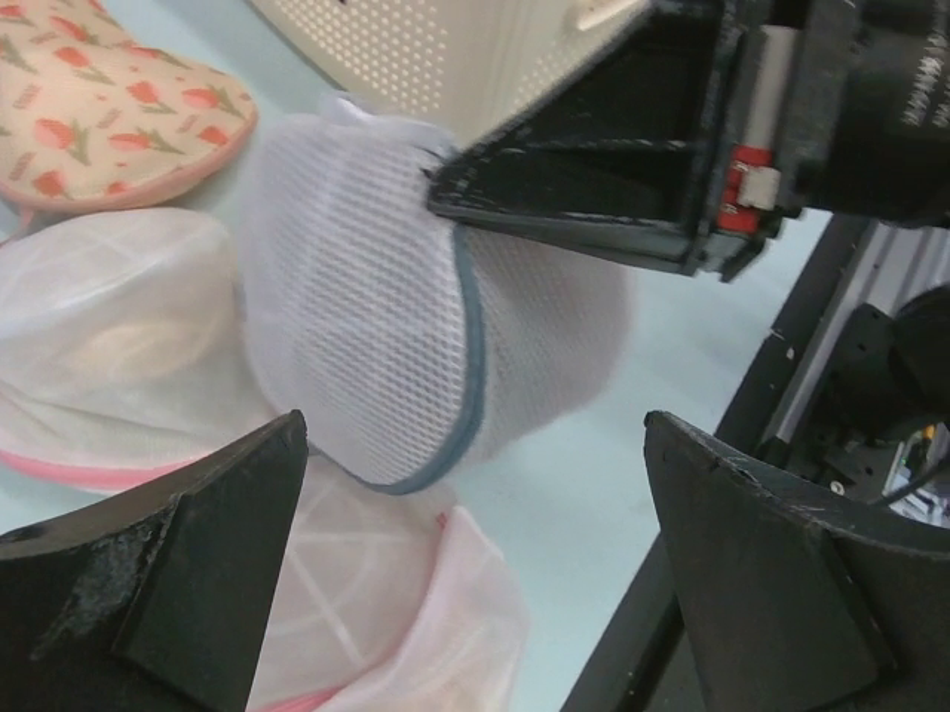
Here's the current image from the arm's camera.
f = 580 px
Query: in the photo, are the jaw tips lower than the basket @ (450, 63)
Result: Yes.
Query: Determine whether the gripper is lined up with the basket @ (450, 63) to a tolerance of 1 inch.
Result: No.
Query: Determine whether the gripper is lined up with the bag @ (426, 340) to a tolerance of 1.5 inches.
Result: Yes.
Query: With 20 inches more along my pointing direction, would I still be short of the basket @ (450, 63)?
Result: No.
